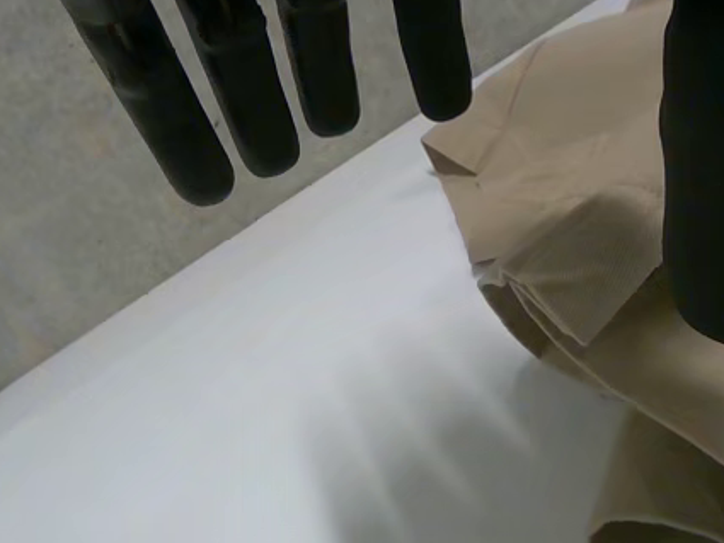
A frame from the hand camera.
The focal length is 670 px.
From the viewpoint of this photo, the surface at 544,419 is 0.212m away.
Measured point to point, the surface at 295,201 and the surface at 259,414 are 0.371m apart.
The direct distance between the surface at 334,261 and the surface at 498,463 works out to 0.259m.
